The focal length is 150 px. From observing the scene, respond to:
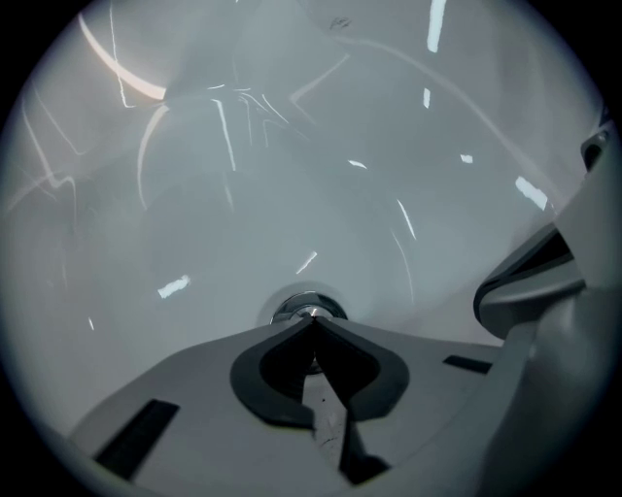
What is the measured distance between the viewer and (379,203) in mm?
173

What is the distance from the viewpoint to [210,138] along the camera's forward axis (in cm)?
15.4

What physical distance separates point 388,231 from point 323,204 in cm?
8.4

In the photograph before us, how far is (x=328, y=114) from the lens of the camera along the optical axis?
0.629 feet

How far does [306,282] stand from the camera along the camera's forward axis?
12.0 cm

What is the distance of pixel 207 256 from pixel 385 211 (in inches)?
7.68

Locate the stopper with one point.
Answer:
(307, 309)

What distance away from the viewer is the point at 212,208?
0.116m

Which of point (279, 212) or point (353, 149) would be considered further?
point (353, 149)

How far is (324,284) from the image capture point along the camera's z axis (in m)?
0.122

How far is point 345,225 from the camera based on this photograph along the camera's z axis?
149mm

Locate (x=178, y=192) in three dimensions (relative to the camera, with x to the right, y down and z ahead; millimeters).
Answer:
(-133, -54, 112)

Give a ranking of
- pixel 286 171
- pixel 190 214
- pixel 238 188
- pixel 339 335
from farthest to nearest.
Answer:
1. pixel 286 171
2. pixel 238 188
3. pixel 190 214
4. pixel 339 335

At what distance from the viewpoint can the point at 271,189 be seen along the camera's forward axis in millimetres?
142

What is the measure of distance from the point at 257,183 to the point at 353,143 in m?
0.157

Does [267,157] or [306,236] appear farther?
[267,157]

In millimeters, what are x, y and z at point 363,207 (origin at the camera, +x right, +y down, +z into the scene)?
(62, -47, 166)
